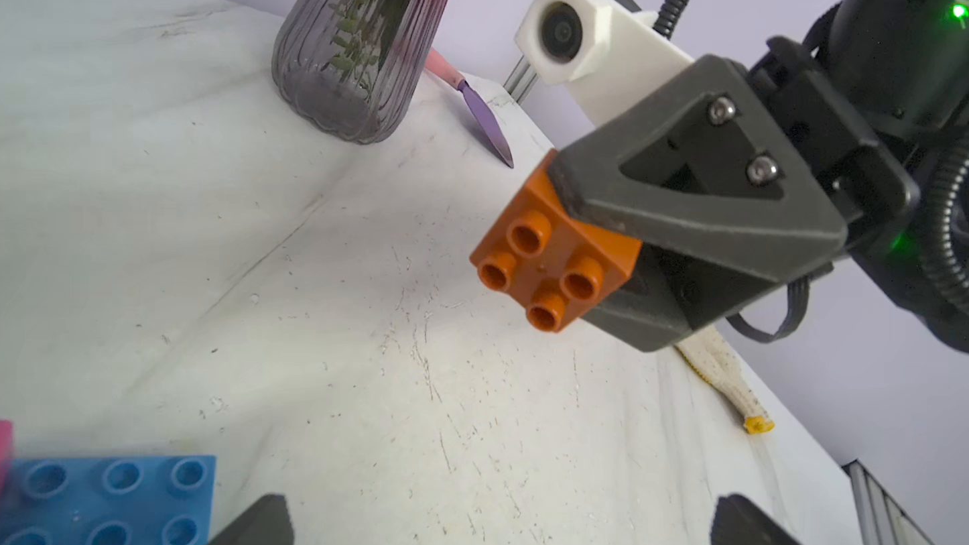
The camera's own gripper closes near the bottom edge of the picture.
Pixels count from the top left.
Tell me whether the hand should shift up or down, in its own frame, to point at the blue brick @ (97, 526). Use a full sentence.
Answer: To aim directly at the blue brick @ (97, 526), the end effector must shift, in its own frame, down.
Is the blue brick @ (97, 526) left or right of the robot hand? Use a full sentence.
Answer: For alignment with the blue brick @ (97, 526), the direction of travel is left.
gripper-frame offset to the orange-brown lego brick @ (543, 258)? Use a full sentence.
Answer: Using the gripper's own axes, the move from the fingertips to the orange-brown lego brick @ (543, 258) is 0.9 centimetres right, 3.9 centimetres up and 3.8 centimetres forward.
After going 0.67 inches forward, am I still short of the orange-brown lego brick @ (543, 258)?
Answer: yes
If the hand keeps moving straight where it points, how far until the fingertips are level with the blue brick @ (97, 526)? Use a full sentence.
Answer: Counting only the direction the gripper points, the blue brick @ (97, 526) is ahead of the jaw tips by 1.7 centimetres.
